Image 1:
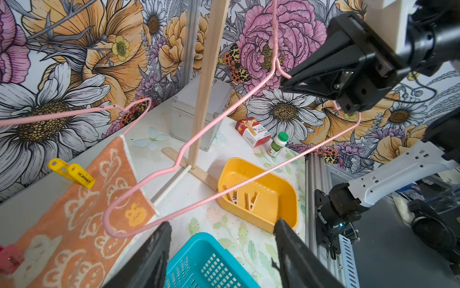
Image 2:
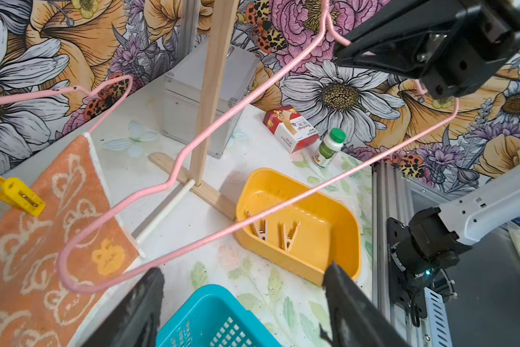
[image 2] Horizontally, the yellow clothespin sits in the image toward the left.
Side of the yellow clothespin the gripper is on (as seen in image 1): right
